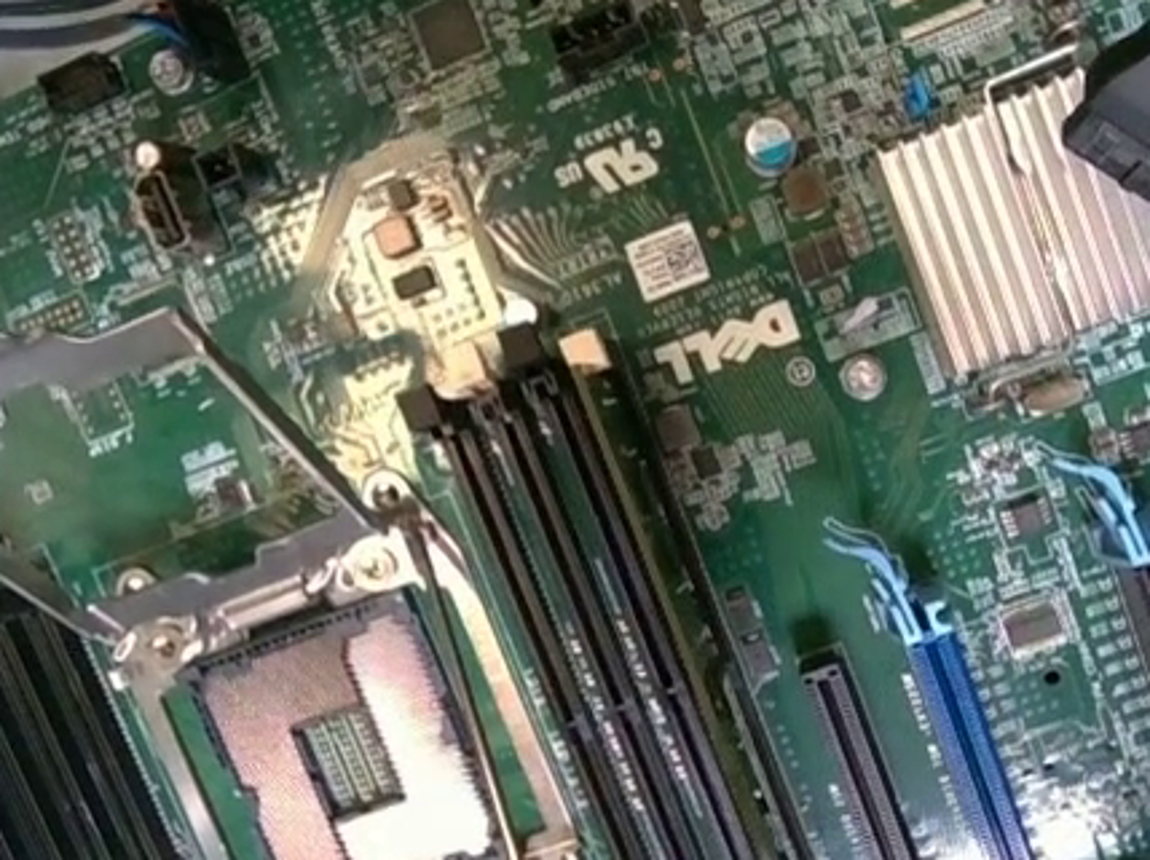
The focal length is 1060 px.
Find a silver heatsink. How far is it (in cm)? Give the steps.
Position in the image: (1030, 253)
Edge pixels: (985, 108), (1079, 330)
Span in the image = sqrt((1079 - 985)**2 + (330 - 108)**2) = 241 px
Actual span ~ 4.1 cm
Distance from the camera = focal length * actual span / span in the image = 1060 * 4.1 / 241 = 18.0 cm
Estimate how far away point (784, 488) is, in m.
0.20
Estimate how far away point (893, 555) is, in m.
0.20
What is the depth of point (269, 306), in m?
0.20
